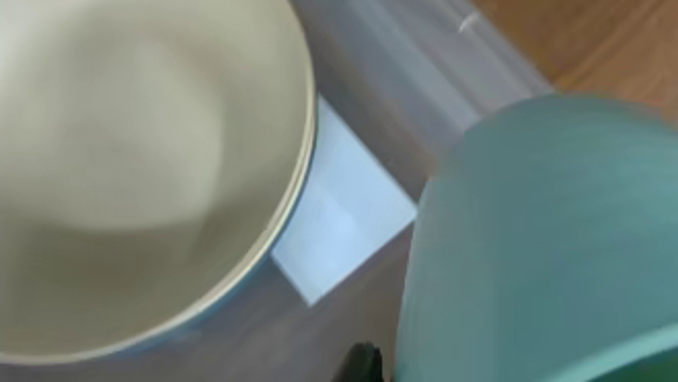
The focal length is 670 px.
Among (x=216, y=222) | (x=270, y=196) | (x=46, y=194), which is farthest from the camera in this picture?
(x=46, y=194)

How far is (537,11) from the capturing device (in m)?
0.360

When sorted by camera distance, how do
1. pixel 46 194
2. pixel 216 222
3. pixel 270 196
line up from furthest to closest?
pixel 46 194, pixel 216 222, pixel 270 196

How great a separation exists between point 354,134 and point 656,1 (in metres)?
0.186

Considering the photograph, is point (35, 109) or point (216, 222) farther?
point (35, 109)

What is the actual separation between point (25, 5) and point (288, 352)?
0.214 m

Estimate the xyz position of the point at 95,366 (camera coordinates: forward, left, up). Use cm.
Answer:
(34.3, 11.7, -8.5)

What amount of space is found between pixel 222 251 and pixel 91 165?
92 millimetres

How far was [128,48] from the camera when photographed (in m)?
0.349

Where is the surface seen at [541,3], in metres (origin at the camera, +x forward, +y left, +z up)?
(0.361, -0.114, 0.106)

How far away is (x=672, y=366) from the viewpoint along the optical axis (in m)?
0.123

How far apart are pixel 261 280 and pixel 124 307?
0.229 ft

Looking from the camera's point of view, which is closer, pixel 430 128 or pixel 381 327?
pixel 381 327

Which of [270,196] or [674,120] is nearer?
[270,196]

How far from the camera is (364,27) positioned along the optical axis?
14.50 inches

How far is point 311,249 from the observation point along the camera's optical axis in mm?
341

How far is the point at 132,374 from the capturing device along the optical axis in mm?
340

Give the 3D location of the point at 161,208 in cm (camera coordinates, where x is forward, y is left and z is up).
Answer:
(32.7, 8.3, -0.8)

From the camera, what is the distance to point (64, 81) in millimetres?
349

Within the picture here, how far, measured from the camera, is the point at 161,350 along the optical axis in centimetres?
34.1

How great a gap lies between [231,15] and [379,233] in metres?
0.129

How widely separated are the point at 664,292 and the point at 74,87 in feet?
1.102

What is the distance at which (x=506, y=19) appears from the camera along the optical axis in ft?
1.186
